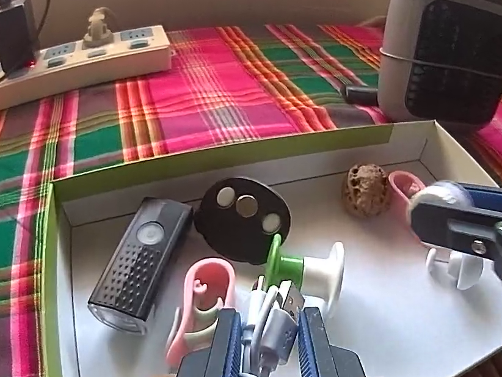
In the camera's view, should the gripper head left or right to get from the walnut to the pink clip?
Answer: left
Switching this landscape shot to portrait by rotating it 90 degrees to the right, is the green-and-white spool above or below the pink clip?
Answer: below
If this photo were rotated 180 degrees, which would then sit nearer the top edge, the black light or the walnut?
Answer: the black light
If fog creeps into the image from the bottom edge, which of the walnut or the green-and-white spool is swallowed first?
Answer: the green-and-white spool
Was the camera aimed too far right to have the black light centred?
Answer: yes
